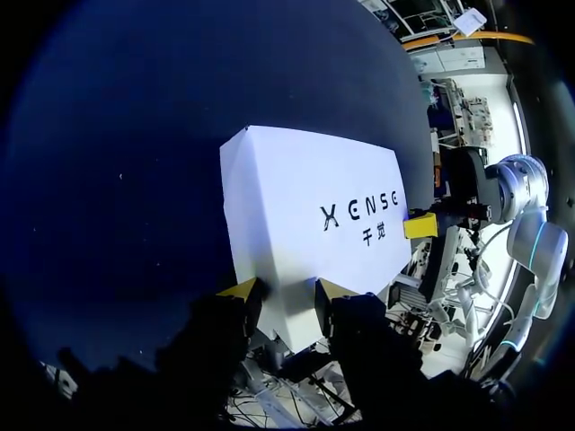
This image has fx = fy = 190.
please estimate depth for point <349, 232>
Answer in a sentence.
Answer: It's 0.127 m away.
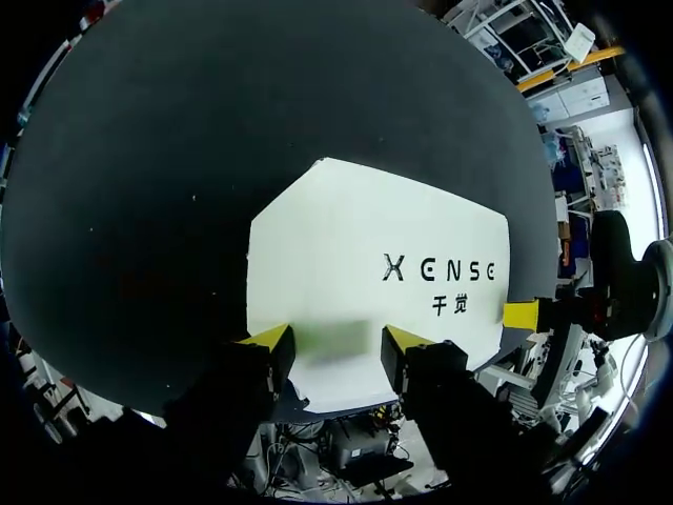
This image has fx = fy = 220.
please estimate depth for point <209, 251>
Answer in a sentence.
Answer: It's 0.127 m away.
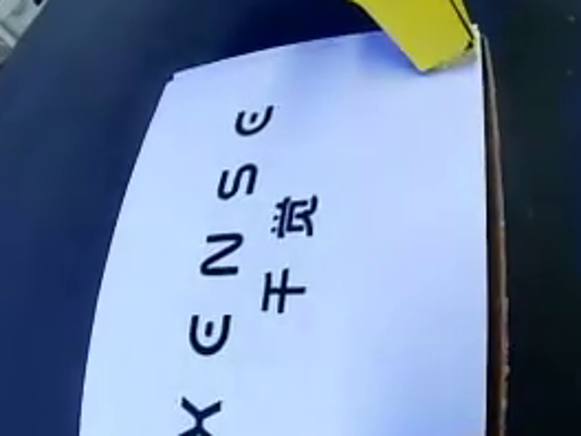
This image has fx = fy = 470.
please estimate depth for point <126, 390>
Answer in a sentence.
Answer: It's 0.149 m away.
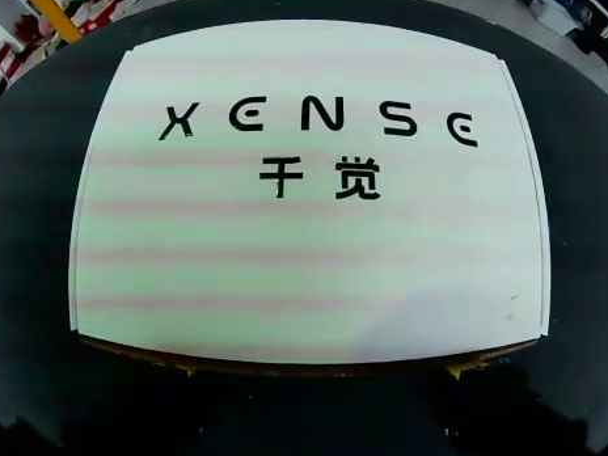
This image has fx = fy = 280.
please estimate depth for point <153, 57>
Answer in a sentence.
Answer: It's 0.092 m away.
